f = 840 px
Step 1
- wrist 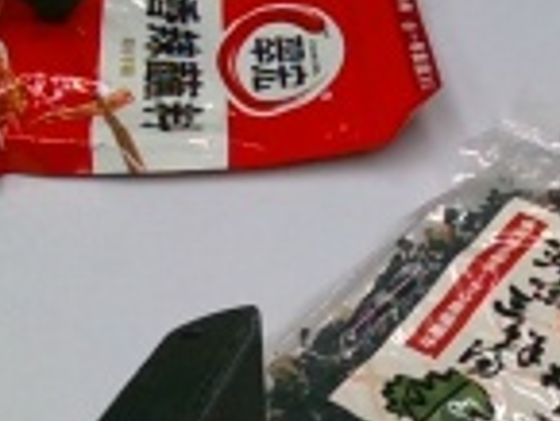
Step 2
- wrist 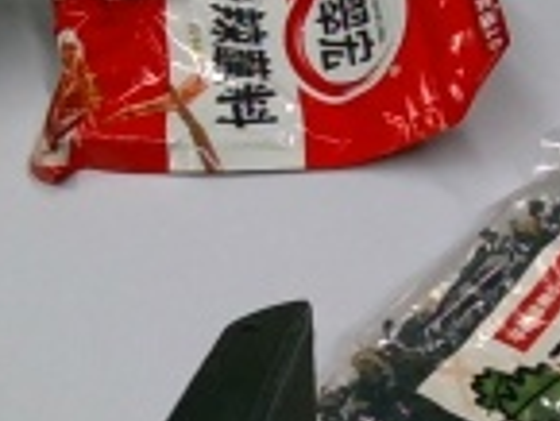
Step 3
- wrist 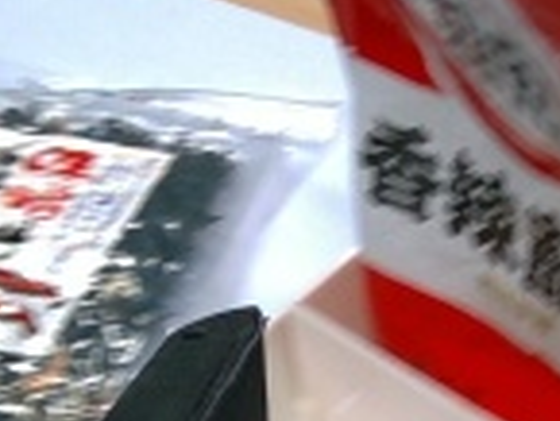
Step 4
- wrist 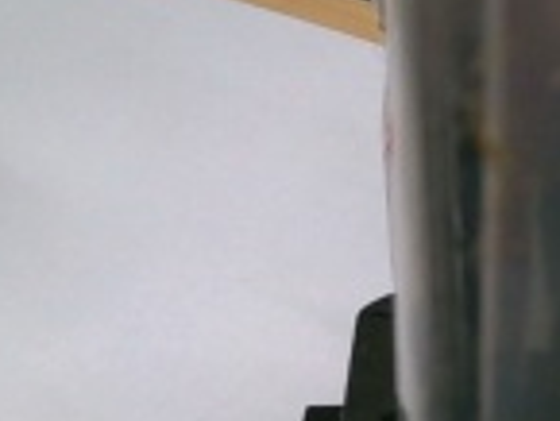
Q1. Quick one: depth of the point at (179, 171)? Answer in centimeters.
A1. Approximately 44.3 cm

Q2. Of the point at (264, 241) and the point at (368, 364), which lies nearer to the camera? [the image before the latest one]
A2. The point at (368, 364)

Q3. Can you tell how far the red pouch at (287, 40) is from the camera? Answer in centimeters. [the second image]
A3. Approximately 41.5 cm

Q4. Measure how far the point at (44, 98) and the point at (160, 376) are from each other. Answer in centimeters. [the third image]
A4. Approximately 36.1 cm

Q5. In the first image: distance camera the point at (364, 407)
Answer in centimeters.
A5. Approximately 26.6 cm

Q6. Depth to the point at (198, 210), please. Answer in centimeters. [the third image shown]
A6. Approximately 35.2 cm

